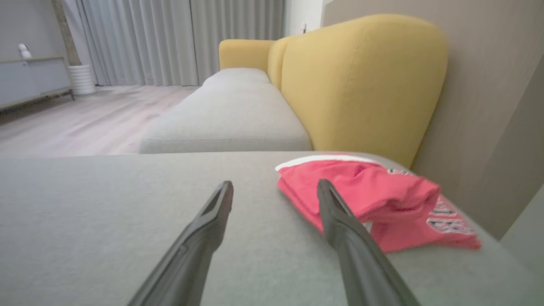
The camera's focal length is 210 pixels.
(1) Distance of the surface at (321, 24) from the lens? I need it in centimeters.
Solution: 162.4 cm
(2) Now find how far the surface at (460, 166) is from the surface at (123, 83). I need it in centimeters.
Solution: 437.3 cm
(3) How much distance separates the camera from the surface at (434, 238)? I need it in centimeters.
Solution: 24.9 cm
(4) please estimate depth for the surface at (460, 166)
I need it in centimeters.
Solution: 54.2 cm
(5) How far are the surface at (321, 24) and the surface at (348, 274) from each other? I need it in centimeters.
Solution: 198.5 cm
